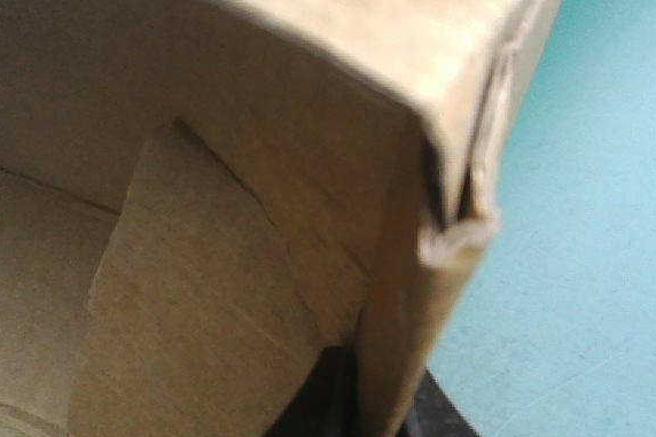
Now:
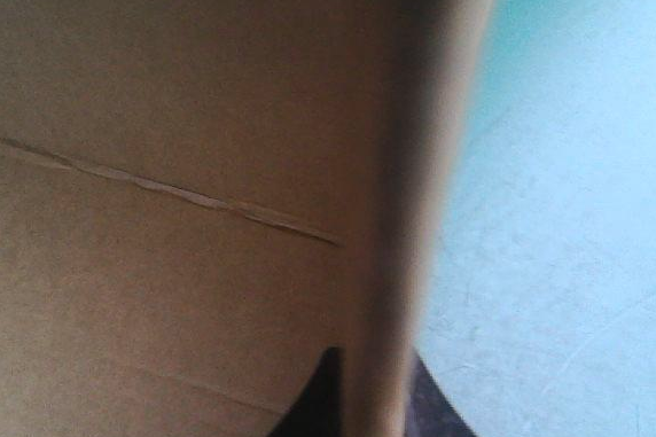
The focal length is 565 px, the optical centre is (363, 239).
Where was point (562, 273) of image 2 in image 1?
[499, 360]
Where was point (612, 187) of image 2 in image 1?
[542, 292]
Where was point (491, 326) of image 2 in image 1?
hidden
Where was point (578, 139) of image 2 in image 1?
[518, 252]
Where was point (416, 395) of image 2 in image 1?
on the gripper
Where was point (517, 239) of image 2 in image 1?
[466, 330]
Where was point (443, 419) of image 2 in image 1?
on the gripper
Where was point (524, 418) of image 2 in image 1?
out of view
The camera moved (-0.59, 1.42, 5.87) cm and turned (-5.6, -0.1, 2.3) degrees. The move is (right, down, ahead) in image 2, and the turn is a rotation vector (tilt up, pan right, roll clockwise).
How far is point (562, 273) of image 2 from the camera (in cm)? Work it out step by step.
Match in image 1: (499, 360)
Lens distortion: small
Without the rotation = (499, 360) rotated by (5.6, 0.1, -2.3) degrees = (502, 298)
Disparity in x = 502 - 562 = -60 px
Pixels from centre = 502 - 363 = 139 px
Depth = (focal length * move right - pixels from centre * move ahead) / disparity = (565 * (-0.59) - 139 * 5.87) / (-60) = (-333.35 - 815.93) / (-60) = -1149.28 / (-60) = 19.2 cm
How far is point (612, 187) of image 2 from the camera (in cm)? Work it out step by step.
Match in image 1: (542, 292)
Lens distortion: small
Without the rotation = (542, 292) rotated by (5.6, 0.1, -2.3) degrees = (543, 229)
Disparity in x = 543 - 612 = -69 px
Pixels from centre = 543 - 363 = 180 px
Depth = (focal length * move right - pixels from centre * move ahead) / disparity = (565 * (-0.59) - 180 * 5.87) / (-69) = (-333.35 - 1056.6) / (-69) = -1389.95 / (-69) = 20.1 cm
